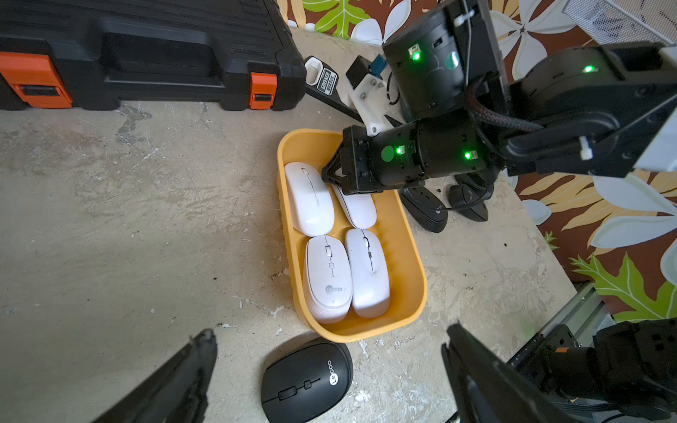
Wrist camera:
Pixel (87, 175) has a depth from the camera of 10.0 inches.
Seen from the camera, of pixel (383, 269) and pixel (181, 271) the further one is pixel (383, 269).
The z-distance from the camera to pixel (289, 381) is 9.0 inches.
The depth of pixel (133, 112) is 11.8 inches.
